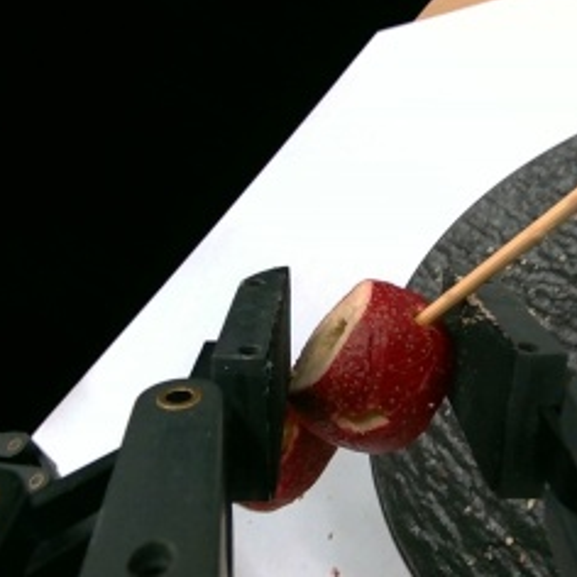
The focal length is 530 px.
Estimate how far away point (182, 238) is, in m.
1.014
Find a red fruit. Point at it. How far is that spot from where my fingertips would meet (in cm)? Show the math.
Where the fingertips would meet: pixel (371, 314), depth ≈ 11.2 cm
Red fruit: pixel (370, 380), depth ≈ 8.5 cm
Ahead = object depth - fingertip depth = 8.5 - 11.2 = -2.7 cm
Right of the fingertips ≈ -0.2 cm
Down from the fingertips ≈ 0.9 cm
Straight-line distance = sqrt(ahead^2 + right^2 + down^2) = sqrt((-2.7)^2 + (-0.2)^2 + 0.9^2) = 2.9 cm
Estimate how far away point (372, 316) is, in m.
0.088
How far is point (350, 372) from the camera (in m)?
0.086
